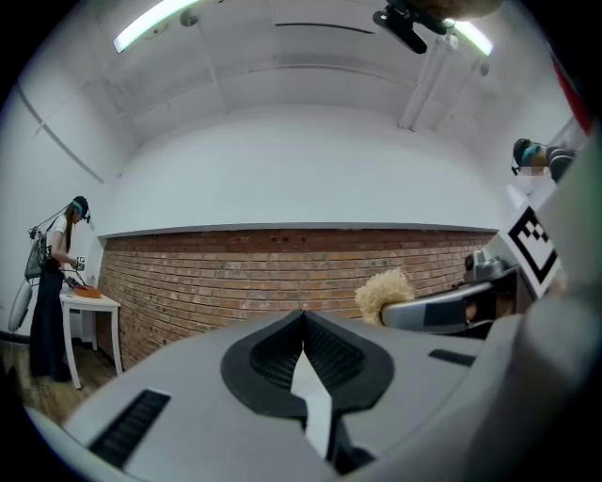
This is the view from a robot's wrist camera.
viewer distance to the scrubber near (x=383, y=294): 5 inches.
line length the spot at (x=243, y=202) to the scrubber near (x=383, y=294): 36 inches.
the spot at (x=231, y=250) camera range: 35 inches.
the spot at (x=383, y=136) depth: 46 inches.
depth excess of the spot at (x=232, y=134) over the spot at (x=243, y=202): 12 inches.
